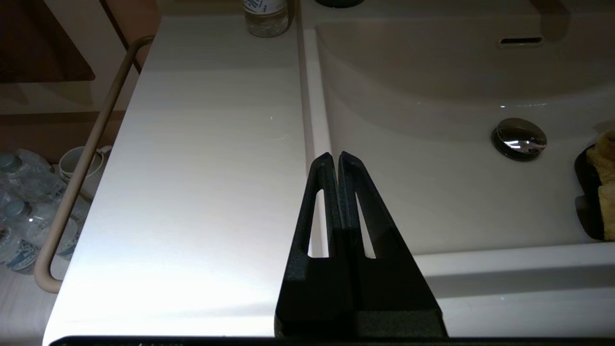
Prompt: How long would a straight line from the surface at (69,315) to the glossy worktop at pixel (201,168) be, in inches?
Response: 6.5 in

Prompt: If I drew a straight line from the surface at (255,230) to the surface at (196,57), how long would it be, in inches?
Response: 11.6 in

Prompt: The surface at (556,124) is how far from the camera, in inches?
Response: 18.5 in

